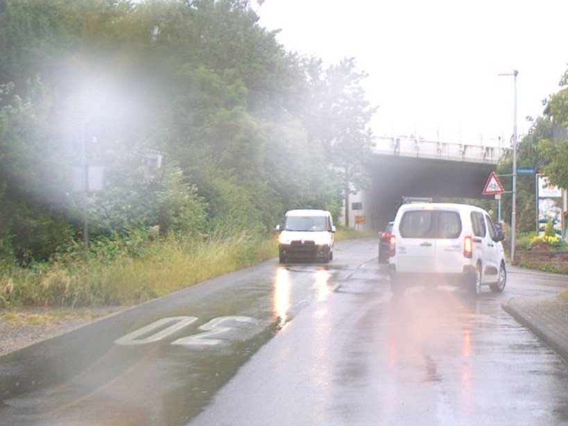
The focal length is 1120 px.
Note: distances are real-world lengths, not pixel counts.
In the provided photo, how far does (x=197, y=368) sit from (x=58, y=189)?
15.1 m

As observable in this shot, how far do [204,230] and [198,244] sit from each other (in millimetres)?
3661

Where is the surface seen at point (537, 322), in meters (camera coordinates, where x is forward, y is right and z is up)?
(15.46, 3.55, -1.48)

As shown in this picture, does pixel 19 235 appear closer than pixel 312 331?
No

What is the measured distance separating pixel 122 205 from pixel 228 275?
4.43 m

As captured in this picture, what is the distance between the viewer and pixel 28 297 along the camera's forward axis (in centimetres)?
1918

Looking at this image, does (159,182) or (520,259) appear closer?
(159,182)

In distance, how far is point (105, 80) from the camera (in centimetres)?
3014

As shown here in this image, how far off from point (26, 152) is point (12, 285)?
2420 mm

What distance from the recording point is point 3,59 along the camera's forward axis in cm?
2846

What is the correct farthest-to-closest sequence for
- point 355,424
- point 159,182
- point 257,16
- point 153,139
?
point 257,16, point 153,139, point 159,182, point 355,424

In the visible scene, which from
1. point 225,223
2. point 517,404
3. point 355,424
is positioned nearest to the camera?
point 355,424

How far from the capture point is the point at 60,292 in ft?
64.0

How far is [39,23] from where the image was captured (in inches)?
1303

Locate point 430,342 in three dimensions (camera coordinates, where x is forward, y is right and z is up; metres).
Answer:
(21.66, 2.84, -2.41)

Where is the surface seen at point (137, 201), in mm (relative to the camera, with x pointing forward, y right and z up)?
(26977, -3390, 260)

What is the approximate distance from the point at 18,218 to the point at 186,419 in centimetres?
1205

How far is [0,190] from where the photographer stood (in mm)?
20239

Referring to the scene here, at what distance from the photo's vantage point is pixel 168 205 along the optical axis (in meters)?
27.8

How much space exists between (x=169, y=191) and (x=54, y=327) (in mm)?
14964

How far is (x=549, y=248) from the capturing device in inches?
1454

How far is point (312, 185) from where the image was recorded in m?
78.1
